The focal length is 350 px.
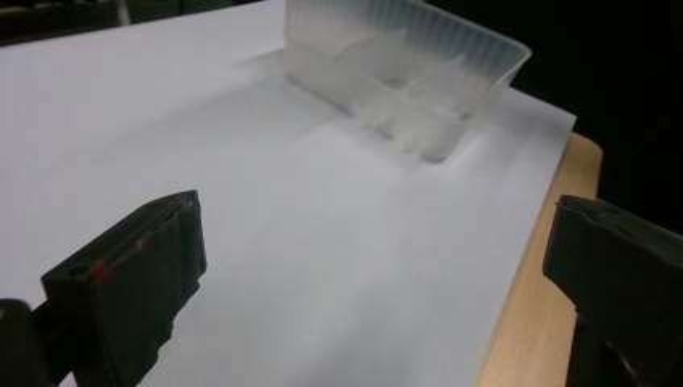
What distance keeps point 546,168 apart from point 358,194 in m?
0.22

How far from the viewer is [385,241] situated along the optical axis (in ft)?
0.86

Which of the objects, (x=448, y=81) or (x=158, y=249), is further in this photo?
(x=448, y=81)

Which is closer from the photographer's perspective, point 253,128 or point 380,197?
point 380,197

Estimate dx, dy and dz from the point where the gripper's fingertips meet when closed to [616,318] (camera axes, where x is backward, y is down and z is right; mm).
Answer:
(47, 17, 43)

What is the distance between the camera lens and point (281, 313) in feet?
0.68

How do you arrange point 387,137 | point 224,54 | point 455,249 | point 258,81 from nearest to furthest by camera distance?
point 455,249
point 387,137
point 258,81
point 224,54

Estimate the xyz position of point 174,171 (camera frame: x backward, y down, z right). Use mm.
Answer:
(-272, -17, -130)

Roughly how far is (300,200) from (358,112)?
0.14m

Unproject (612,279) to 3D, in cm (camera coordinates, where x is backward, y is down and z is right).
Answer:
(-6.8, 1.7, 5.3)

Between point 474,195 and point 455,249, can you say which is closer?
point 455,249

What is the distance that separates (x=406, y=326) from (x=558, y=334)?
12.5cm

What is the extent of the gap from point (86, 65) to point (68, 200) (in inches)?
7.56

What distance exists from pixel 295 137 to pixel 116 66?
8.17 inches

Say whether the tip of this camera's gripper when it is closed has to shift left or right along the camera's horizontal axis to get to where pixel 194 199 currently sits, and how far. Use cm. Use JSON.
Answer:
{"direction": "left", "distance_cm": 4.4}

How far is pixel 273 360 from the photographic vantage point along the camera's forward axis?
0.19m

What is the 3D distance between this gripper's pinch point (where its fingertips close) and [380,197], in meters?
0.18

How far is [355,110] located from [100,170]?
0.23m

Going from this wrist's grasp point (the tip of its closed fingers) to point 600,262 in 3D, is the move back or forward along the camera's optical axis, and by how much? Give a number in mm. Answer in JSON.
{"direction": "back", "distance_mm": 43}

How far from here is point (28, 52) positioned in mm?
349

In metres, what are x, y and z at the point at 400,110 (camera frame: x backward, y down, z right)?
(-0.327, -0.078, 0.055)

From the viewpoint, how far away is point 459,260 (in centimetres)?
26.1

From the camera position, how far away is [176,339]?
0.611ft

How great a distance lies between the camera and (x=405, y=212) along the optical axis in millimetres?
287

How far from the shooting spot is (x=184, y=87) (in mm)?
354

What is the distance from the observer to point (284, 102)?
36.9 centimetres

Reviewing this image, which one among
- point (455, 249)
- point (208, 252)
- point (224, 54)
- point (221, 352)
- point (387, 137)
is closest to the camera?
point (221, 352)
